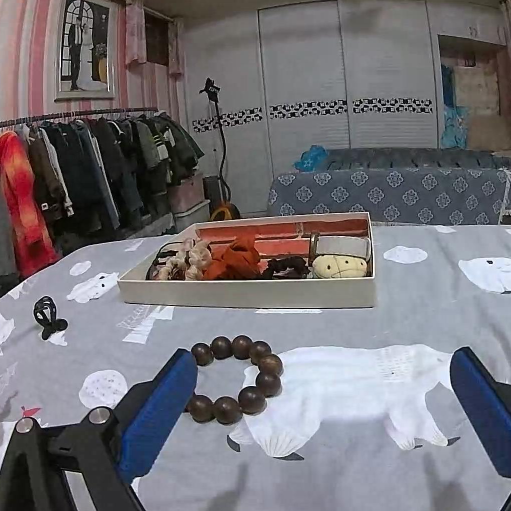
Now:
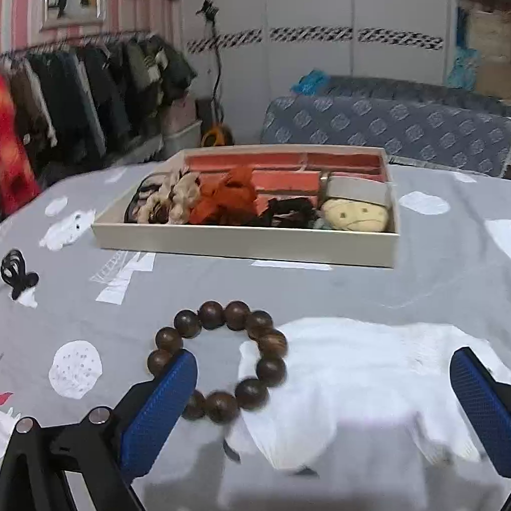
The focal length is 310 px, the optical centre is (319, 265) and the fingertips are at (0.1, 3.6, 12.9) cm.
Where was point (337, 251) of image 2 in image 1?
[324, 296]
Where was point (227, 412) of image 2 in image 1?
[231, 414]
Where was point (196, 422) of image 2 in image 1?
[206, 423]
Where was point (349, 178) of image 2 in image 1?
[334, 237]
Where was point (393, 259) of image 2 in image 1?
[373, 299]
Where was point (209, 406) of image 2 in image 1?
[216, 409]
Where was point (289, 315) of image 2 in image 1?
[285, 347]
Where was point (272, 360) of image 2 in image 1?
[269, 374]
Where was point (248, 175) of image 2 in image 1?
[251, 241]
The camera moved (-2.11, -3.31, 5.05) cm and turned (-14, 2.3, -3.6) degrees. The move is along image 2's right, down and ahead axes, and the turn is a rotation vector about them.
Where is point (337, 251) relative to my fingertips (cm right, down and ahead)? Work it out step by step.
Match in image 1: (324, 296)
Lens distortion: small
Corrected for the turn = (324, 296) rotated by (14, -2.3, 3.6) degrees = (312, 220)
Disparity in y = 220 - 251 = -31 px
Pixels from centre = 220 - 265 = -45 px
Depth = (focal length * move down - pixels from centre * move ahead) / disparity = (310 * (-3.31) - (-45) * 5.05) / (-31) = (-1026.1 - (-227.25)) / (-31) = -798.85 / (-31) = 25.8 cm
Right of the camera = (x - centre x) * depth / focal length = (337 - 319) * 25.8 / 310 = 1.5 cm
Down from the camera = (y - centre y) * depth / focal length = (251 - 265) * 25.8 / 310 = -1.2 cm
Offset = (right, down, depth) - fingertips = (1.5, -1.2, 25.8) - (0.1, 3.6, 12.9) = (1.4, -4.8, 12.9) cm
Between the fingers? no
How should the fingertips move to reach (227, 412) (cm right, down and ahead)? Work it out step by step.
Match in image 1: (231, 414)
Lens distortion: large, but it has little effect on this depth
Corrected for the turn = (231, 414) rotated by (14, -2.3, 3.6) degrees = (219, 325)
Disparity in y = 325 - 412 = -87 px
Pixels from centre = 325 - 265 = 60 px
Depth = (focal length * move down - pixels from centre * move ahead) / disparity = (310 * (-3.31) - 60 * 5.05) / (-87) = (-1026.1 - 303) / (-87) = -1329.1 / (-87) = 15.3 cm
Right of the camera ≈ -5.1 cm
Down from the camera ≈ 8.2 cm
Offset = (right, down, depth) - fingertips = (-5.1, 8.2, 15.3) - (0.1, 3.6, 12.9) = (-5.2, 4.6, 2.4) cm
Between the fingers? no
